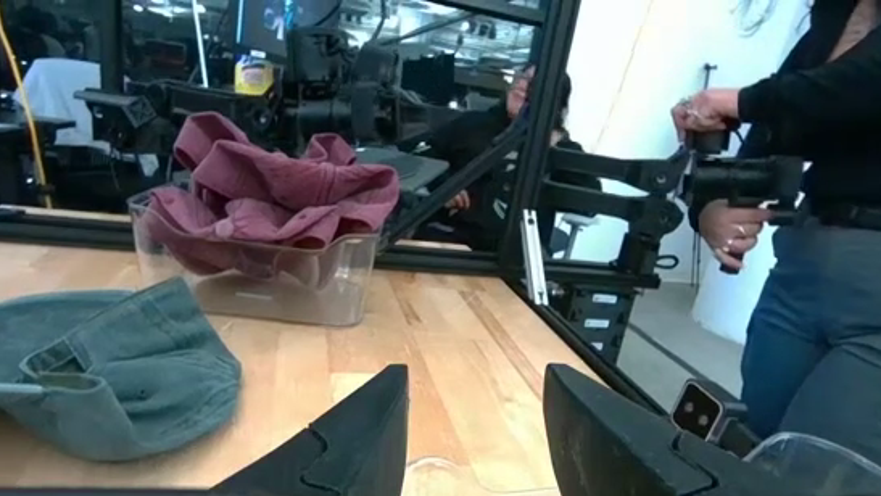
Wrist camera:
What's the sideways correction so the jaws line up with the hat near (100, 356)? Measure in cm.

27.2 cm to the left.

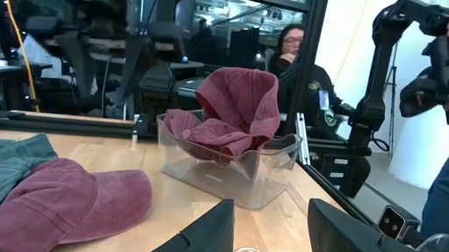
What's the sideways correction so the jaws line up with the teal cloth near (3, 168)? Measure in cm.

32.8 cm to the left.

